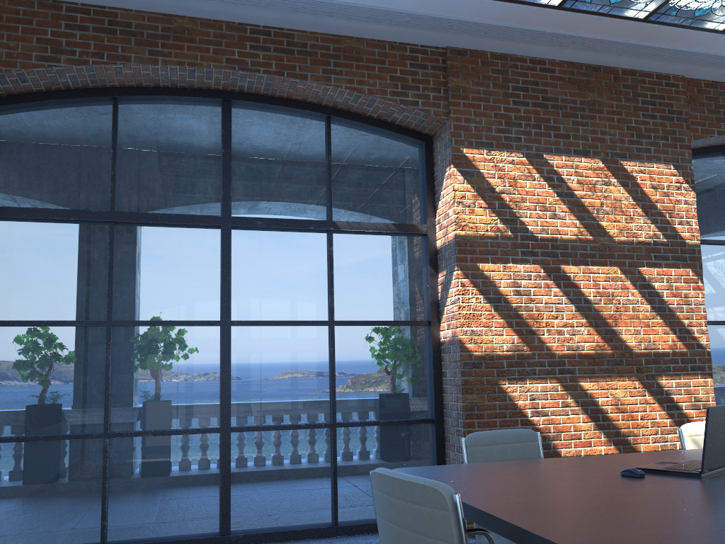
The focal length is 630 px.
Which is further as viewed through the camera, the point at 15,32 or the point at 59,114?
the point at 59,114

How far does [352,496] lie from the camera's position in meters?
5.09

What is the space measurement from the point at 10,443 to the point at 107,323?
3.50 ft

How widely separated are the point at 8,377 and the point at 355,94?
341 centimetres

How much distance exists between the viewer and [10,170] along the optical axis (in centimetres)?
474

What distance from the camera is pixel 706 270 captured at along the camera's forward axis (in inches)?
248

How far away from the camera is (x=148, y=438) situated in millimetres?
4748

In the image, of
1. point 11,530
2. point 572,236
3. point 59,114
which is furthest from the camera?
point 572,236

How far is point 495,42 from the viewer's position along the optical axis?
5276 millimetres

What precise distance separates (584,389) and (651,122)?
2557 millimetres

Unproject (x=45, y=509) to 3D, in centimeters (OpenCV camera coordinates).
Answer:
(-228, 153, 451)

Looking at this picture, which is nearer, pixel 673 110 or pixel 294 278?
pixel 294 278

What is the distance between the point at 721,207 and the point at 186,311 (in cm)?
540

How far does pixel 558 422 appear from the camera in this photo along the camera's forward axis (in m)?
5.13

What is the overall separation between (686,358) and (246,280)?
388 centimetres

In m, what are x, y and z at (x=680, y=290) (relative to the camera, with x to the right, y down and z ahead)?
(2.85, -0.06, 5.62)

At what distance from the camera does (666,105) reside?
584 cm

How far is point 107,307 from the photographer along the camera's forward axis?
15.6 ft

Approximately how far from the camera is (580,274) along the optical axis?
5365 mm

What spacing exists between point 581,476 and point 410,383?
2783 millimetres

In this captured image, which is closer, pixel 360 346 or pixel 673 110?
pixel 360 346

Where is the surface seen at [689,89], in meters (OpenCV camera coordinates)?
(3.12, -1.98, 5.98)

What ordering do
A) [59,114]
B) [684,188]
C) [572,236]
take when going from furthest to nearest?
1. [684,188]
2. [572,236]
3. [59,114]
